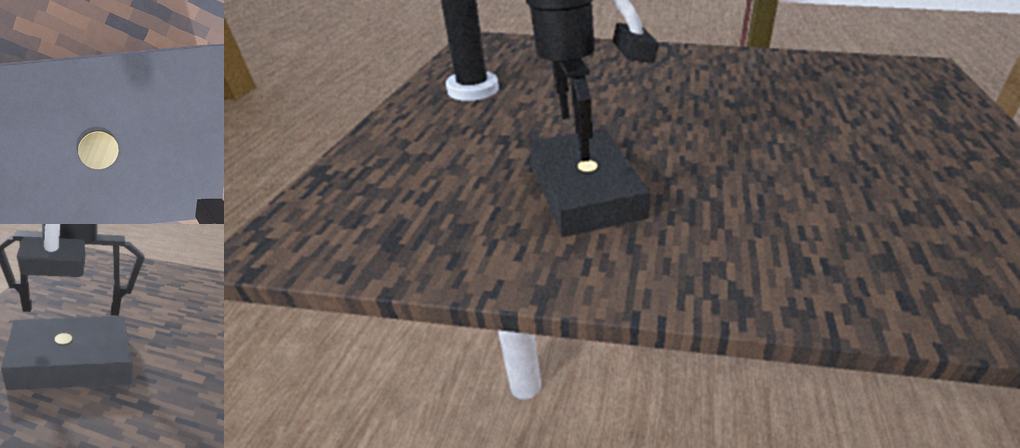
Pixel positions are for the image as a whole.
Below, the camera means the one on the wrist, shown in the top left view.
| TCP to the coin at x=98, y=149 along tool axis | 4 cm |
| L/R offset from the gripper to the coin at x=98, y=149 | 1 cm to the right |
